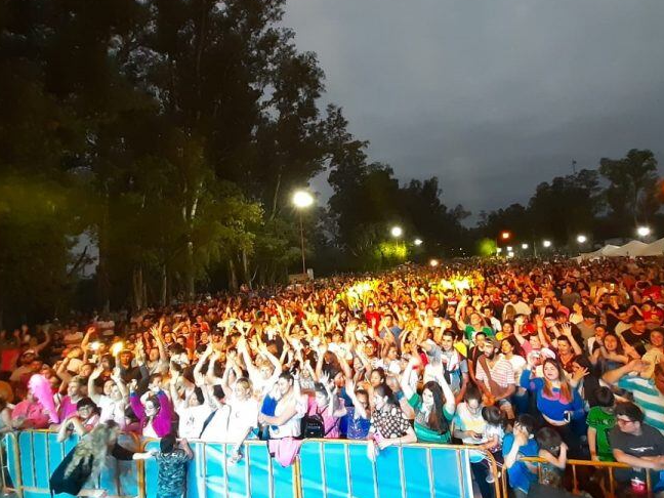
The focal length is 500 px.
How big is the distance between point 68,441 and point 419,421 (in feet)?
12.6

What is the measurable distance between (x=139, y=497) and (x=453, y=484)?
10.6ft

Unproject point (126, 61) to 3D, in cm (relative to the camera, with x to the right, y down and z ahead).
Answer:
(-935, -854, 2310)

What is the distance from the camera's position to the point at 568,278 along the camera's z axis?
14400mm

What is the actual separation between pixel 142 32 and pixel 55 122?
11.3 m

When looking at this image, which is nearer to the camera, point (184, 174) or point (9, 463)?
point (9, 463)

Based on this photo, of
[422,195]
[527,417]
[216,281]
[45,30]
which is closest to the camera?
[527,417]

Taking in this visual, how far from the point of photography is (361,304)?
13.9 metres

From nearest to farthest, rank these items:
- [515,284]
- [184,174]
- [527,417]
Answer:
[527,417] → [515,284] → [184,174]

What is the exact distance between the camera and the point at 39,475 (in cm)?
579

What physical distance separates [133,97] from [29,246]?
19.5 feet

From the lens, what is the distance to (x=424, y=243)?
66.4 metres

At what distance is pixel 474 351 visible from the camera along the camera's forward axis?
21.8 ft

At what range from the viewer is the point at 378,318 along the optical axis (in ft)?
33.0

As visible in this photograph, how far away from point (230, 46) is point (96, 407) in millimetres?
23189

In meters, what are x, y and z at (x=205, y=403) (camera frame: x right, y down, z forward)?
(-1.37, 1.68, 5.48)

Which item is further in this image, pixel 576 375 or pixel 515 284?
pixel 515 284

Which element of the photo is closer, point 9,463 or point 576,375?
point 576,375

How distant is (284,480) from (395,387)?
1.53m

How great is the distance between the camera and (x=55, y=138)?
15.0m

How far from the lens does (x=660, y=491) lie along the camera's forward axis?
3755mm

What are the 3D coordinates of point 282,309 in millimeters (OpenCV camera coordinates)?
(-1235, 1533, 12542)

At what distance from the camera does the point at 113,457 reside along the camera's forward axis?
5341 mm
